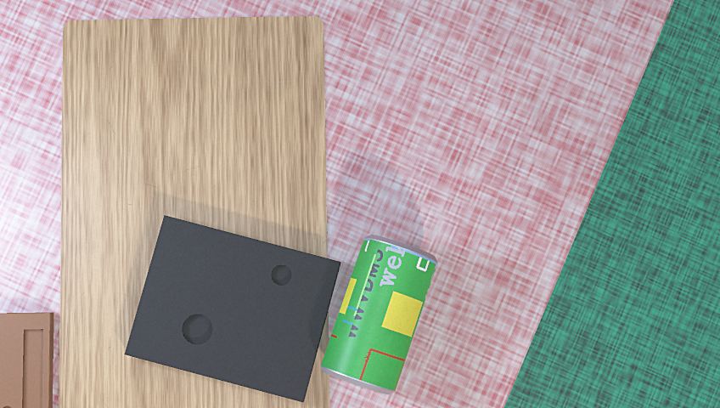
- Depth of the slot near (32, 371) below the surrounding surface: 0.4 centimeters
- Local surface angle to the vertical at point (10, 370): 90°
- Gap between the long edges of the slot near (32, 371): 1.7 centimeters
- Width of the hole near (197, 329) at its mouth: 2.6 centimeters
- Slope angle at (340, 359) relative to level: 36°
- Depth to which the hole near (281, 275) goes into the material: 0.4 centimeters
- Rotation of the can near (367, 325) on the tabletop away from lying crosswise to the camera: 71°
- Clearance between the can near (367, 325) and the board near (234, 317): 1.0 centimeters
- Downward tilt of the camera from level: 84°
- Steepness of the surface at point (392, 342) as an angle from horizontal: 32°
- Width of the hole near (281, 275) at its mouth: 1.8 centimeters
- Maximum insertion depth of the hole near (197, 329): 0.6 centimeters
